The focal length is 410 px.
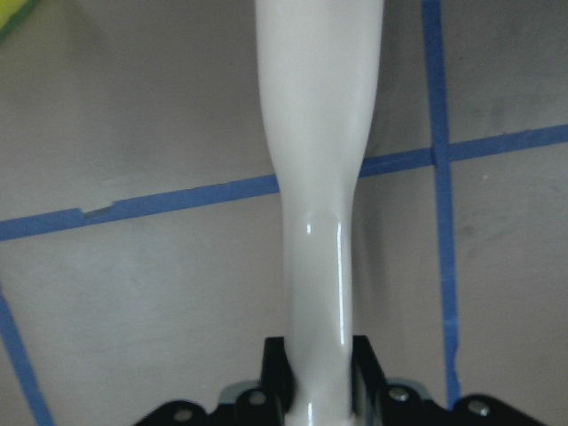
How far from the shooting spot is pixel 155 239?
214mm

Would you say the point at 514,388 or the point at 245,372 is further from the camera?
the point at 514,388

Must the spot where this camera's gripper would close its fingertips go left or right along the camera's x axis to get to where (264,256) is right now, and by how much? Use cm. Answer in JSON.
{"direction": "left", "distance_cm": 2.4}

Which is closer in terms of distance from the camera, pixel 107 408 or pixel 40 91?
pixel 40 91

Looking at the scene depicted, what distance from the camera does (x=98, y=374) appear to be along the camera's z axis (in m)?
0.23

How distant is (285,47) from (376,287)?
0.15m

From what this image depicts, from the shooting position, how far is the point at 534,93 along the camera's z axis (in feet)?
0.73

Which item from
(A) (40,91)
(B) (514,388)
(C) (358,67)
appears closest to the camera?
(C) (358,67)

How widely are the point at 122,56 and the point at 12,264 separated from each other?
0.12 m

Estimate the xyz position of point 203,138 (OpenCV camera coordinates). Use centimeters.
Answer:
(-4.3, -3.6, 20.4)

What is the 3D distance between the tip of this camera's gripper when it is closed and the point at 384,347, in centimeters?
10.4

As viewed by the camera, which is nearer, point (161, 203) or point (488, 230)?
point (161, 203)

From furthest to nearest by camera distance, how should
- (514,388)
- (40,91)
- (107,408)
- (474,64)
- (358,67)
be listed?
(514,388)
(107,408)
(474,64)
(40,91)
(358,67)

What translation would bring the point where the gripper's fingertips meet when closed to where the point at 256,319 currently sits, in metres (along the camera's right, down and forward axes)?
(-0.029, 0.002, 0.074)

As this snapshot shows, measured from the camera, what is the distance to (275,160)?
14.2 centimetres

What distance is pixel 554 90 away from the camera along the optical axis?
8.77 inches

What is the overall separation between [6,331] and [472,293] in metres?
0.26

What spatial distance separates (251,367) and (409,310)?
100mm

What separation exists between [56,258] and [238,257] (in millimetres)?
92

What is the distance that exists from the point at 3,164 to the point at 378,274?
201mm

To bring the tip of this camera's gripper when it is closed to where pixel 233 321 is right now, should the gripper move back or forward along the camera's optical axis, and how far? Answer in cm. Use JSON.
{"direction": "forward", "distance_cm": 7.2}

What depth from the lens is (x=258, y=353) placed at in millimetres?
239

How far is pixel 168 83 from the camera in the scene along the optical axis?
0.20 metres

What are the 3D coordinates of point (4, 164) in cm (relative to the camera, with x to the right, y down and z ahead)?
(-13.6, -2.2, 19.5)

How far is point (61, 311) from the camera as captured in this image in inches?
8.53

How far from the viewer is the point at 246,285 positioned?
0.745 feet

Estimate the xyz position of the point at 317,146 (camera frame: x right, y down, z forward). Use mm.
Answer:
(9, -21, 133)
